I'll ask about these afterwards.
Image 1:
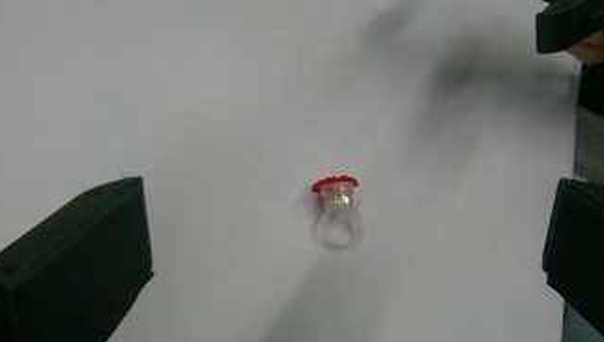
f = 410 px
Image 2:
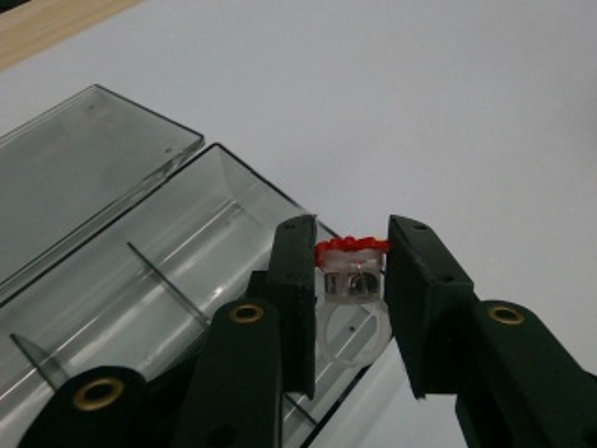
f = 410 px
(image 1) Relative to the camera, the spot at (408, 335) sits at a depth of 6.9 inches.
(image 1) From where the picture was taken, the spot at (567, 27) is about 7.0 inches away.
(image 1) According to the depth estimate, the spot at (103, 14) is 10.4 inches from the camera.
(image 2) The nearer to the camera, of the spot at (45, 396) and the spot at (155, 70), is the spot at (45, 396).
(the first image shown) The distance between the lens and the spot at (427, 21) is 13.6 inches.
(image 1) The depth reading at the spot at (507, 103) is 11.6 inches.
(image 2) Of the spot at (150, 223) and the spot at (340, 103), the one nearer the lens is the spot at (150, 223).
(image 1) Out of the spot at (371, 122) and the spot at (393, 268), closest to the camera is the spot at (393, 268).
